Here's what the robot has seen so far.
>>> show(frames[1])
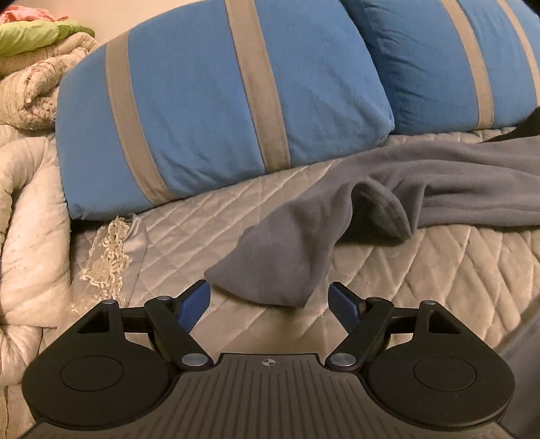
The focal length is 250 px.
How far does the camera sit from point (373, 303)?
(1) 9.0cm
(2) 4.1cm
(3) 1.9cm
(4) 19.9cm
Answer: 1
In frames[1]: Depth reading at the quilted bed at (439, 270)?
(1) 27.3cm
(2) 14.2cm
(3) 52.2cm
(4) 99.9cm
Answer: 2
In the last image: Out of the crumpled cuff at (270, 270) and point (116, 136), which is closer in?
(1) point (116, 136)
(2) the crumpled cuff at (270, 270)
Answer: 2
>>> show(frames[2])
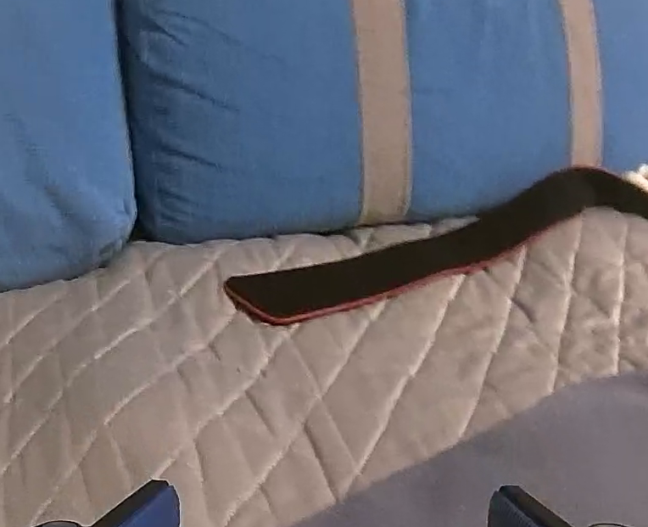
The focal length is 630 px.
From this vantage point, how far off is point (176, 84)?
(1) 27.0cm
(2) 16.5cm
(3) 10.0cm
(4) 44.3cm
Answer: 4
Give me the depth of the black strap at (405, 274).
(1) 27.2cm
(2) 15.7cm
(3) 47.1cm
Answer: 3
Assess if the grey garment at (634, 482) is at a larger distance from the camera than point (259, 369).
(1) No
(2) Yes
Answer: 1
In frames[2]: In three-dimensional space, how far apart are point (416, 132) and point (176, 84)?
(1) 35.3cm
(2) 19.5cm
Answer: 2
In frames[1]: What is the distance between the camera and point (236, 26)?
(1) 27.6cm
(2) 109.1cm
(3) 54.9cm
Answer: 1
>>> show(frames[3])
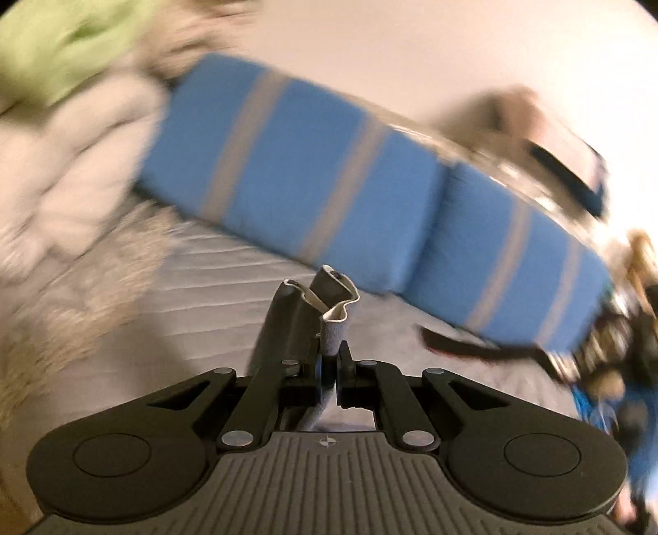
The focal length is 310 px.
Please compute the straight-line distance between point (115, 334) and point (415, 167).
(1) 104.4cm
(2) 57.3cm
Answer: 2
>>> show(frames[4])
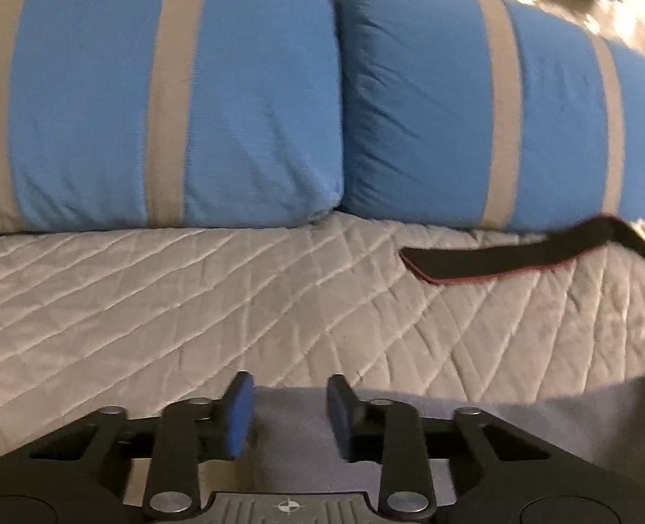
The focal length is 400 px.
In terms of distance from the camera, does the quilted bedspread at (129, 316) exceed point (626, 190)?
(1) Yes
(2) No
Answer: 2
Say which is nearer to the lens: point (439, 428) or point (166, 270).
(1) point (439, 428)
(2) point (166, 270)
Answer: 1
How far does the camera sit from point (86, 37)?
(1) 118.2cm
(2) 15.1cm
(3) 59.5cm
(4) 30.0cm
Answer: 4
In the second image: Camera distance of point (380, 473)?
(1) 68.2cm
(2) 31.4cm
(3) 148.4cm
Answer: 2
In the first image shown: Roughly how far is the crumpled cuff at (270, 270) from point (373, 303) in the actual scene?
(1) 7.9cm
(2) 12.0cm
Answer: 2
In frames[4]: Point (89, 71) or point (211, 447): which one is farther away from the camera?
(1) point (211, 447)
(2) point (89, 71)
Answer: 2
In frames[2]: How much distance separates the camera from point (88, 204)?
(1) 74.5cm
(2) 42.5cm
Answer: 2
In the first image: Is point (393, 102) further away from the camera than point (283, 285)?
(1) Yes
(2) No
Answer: 1
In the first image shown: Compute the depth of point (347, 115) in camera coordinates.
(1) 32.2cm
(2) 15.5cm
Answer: 1
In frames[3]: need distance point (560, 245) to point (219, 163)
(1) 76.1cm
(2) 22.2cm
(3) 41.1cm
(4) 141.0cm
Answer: 1
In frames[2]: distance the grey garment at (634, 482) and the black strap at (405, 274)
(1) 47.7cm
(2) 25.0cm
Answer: 2
